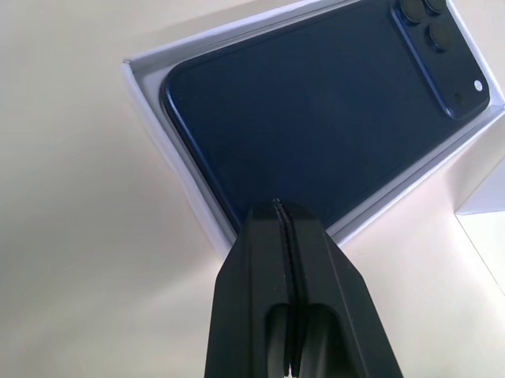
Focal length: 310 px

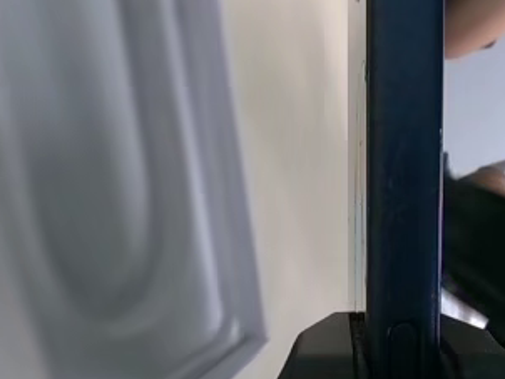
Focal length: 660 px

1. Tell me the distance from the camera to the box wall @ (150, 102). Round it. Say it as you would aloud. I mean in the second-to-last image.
four inches
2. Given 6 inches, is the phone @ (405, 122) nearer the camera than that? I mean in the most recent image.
yep
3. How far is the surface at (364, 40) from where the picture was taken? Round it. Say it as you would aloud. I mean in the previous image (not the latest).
five inches
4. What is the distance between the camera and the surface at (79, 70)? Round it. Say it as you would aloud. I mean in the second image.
six inches
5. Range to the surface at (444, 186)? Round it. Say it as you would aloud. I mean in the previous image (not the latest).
six inches
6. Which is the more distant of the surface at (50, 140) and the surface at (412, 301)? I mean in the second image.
the surface at (50, 140)
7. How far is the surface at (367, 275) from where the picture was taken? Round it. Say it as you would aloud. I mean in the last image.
three inches
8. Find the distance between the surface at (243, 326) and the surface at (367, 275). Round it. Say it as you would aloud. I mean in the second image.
six inches
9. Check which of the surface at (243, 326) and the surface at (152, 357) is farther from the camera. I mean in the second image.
the surface at (243, 326)
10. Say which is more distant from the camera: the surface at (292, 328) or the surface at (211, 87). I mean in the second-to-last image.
the surface at (211, 87)
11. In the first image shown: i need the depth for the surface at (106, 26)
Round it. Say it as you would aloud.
five inches
